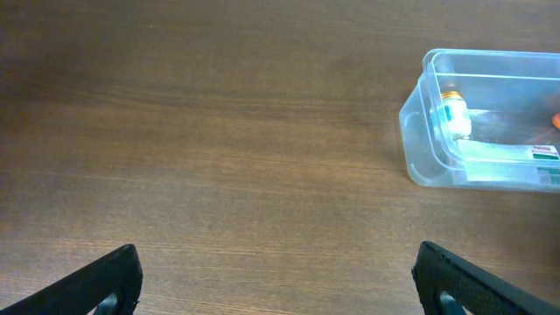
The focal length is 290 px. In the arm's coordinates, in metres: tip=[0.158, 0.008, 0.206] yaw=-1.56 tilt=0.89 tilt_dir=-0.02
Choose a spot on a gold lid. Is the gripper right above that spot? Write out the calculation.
Gold lid: pixel (450, 94)
Spot straight below the gripper: (270, 278)
Offset right in the picture: about 0.216 m
Offset up in the picture: about 0.209 m
Picture right, in the arm's axes = (cos(yaw), sin(yaw)) = (cos(-1.56), sin(-1.56)) = (0.011, -1.000)
Picture up, in the arm's axes = (-sin(yaw), cos(yaw)) = (1.000, 0.011)
Move = offset right * picture right + offset up * picture up = 0.216 * (0.011, -1.000) + 0.209 * (1.000, 0.011) = (0.211, -0.214) m
Target = tip + move = (0.158, 0.008) + (0.211, -0.214) = (0.369, -0.206) m
Length of the move = sqrt(0.211^2 + (-0.214)^2) = 0.301 m
Lined up (within 0.02 m)? 0.301 >= 0.02, so no
